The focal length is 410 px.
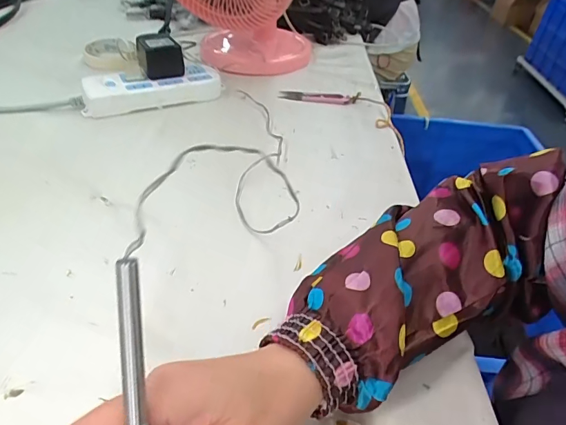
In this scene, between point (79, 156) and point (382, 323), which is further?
point (79, 156)

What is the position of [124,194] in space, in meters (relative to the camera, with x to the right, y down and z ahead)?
(-0.160, -0.018, 0.415)

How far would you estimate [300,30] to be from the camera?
0.828 metres

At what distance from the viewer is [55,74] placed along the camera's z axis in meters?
0.676

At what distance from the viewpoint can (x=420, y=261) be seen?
0.269 m

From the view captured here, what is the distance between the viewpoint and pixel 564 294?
26.1 centimetres

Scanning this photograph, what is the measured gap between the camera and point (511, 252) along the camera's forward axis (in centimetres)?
27.1

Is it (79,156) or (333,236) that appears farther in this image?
(79,156)

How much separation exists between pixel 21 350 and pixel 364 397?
0.751ft

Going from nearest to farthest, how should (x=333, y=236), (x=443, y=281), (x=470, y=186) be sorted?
(x=443, y=281) < (x=470, y=186) < (x=333, y=236)

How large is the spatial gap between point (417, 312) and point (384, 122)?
344 millimetres

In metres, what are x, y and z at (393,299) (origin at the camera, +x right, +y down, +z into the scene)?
(0.063, 0.050, 0.237)

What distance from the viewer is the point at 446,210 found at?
11.63 inches

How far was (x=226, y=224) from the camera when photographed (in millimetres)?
394

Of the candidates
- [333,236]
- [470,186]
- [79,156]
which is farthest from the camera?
[79,156]

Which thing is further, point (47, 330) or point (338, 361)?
point (47, 330)

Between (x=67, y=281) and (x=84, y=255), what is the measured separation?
0.028 m

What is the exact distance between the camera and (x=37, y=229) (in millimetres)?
373

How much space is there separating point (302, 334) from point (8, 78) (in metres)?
0.705

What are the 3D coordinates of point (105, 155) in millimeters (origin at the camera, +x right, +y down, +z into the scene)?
(-203, -65, 474)

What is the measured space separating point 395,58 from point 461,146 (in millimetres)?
348

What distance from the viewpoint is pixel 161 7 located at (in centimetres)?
89.4

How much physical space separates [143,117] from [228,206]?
8.60 inches
